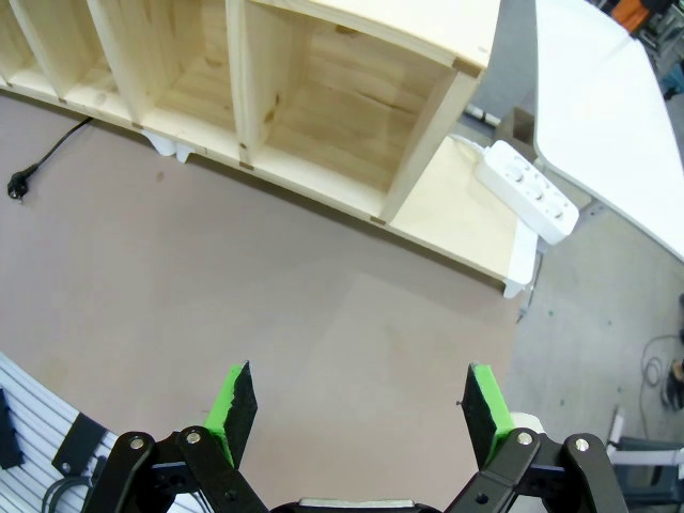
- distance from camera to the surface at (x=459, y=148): 58 centimeters
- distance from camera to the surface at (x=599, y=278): 174 centimeters
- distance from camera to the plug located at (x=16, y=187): 46 centimeters
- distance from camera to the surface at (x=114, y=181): 52 centimeters
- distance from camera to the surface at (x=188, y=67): 53 centimeters
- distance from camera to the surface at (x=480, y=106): 194 centimeters
